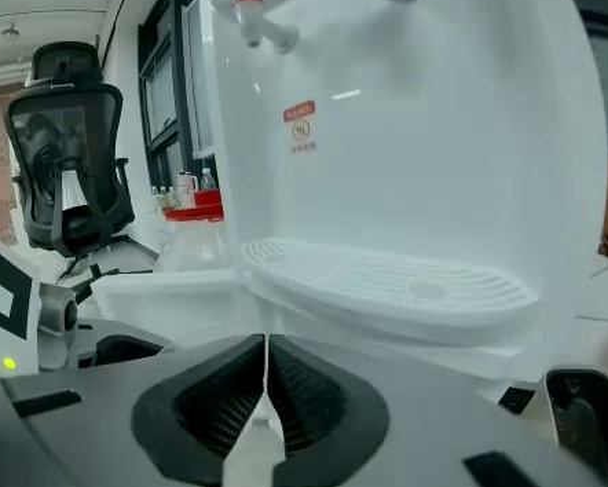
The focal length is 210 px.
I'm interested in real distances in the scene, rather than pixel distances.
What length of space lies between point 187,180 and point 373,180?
1323mm

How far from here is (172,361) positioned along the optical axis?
2.49 inches

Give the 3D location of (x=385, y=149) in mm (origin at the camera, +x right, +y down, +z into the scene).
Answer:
(57, -64, 133)

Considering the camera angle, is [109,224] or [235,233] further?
[109,224]

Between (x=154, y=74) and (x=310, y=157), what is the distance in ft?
7.808

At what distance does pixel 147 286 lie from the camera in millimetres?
260

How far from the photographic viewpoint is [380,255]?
16.1 centimetres

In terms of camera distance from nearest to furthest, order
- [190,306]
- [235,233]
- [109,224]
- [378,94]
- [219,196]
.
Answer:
[378,94]
[235,233]
[190,306]
[219,196]
[109,224]

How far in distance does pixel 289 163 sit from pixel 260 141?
0.040m

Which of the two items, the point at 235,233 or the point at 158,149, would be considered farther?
the point at 158,149

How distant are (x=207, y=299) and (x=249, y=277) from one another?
11.2 cm

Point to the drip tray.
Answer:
(384, 277)

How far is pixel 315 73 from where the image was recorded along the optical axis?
5.51 inches

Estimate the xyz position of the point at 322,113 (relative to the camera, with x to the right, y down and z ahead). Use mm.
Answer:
(17, -103, 150)

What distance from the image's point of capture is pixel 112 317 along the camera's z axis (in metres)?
0.273

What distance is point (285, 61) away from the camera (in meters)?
0.148

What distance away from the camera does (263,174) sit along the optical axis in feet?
0.664

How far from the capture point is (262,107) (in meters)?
0.175
